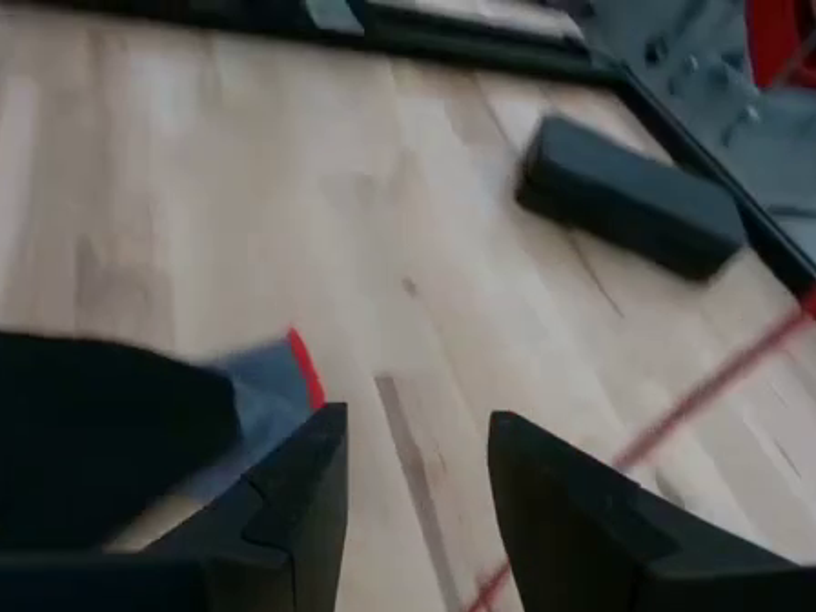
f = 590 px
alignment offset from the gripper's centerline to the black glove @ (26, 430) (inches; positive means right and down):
(-5, 2)
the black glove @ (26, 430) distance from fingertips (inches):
7
